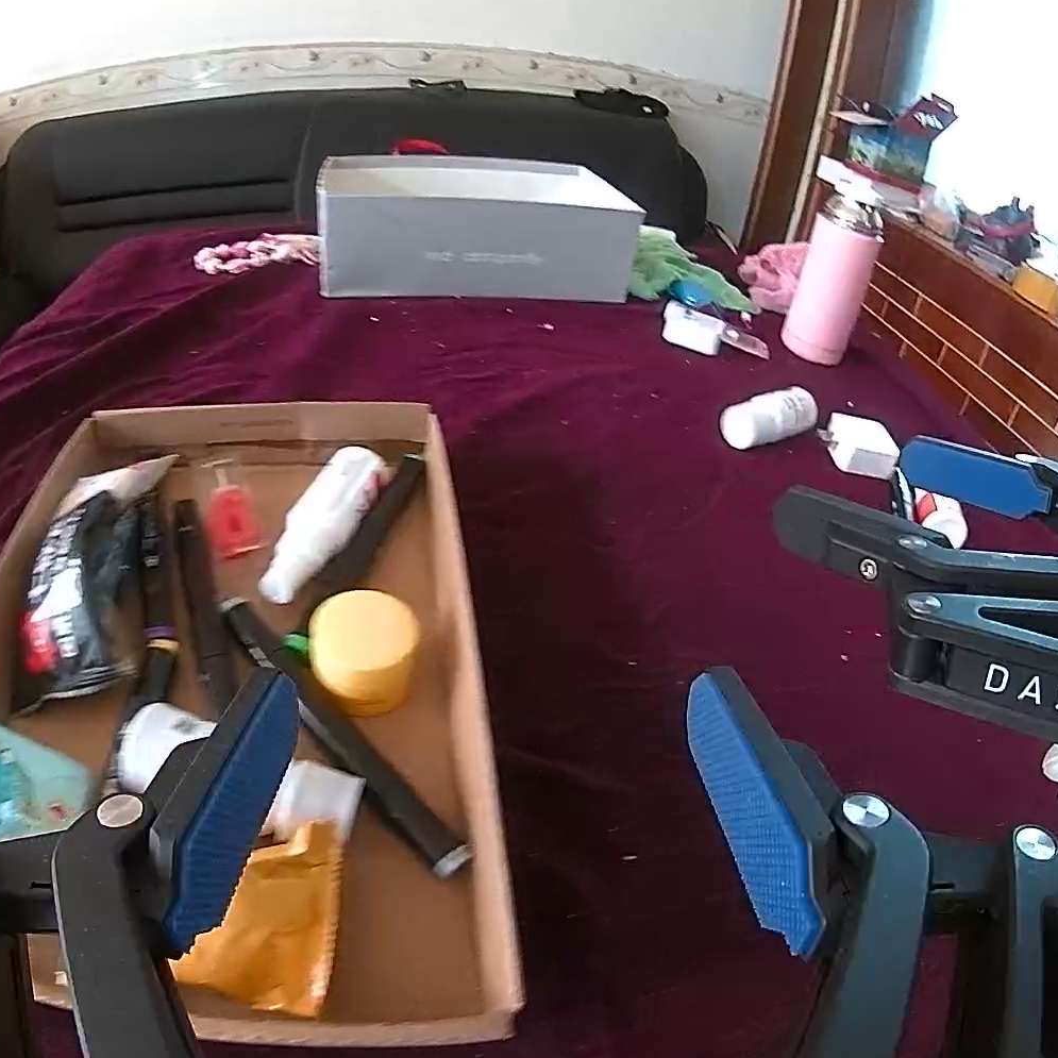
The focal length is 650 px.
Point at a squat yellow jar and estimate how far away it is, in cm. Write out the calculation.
Position in the image: (366, 651)
Opposite edges: (363, 589), (363, 718)
Span in pixels = 718 - 589 = 129 px
Real span ≈ 4.9 cm
Distance = focal length × real span / span in pixels = 650 × 4.9 / 129 = 24.7 cm
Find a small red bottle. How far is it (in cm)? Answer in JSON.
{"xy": [233, 521], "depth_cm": 29.8}
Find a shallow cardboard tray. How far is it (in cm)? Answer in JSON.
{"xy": [484, 855], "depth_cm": 18.0}
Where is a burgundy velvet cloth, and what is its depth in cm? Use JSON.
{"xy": [590, 536], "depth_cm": 33.7}
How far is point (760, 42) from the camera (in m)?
1.430
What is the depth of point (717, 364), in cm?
52.0
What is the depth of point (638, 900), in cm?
19.3
